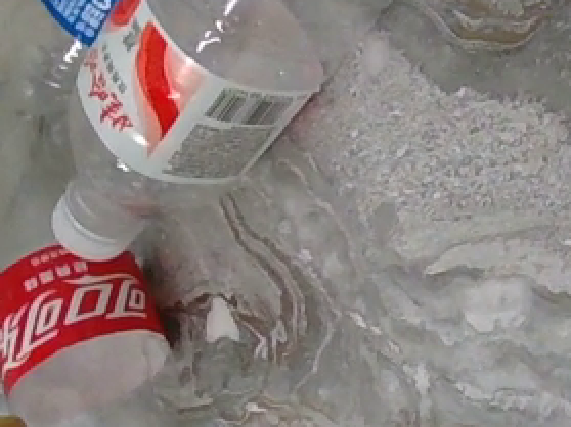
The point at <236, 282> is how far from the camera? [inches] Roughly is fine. Its depth is about 13 in.
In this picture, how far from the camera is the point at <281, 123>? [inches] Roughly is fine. Approximately 11 in.
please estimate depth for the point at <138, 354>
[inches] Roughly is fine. The point at <138, 354> sits about 13 in away.
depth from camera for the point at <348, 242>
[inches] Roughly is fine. Depth: 11 in.
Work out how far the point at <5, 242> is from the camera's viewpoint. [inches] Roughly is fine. 15 in.
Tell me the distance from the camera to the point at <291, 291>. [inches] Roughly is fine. Estimated at 12 in.
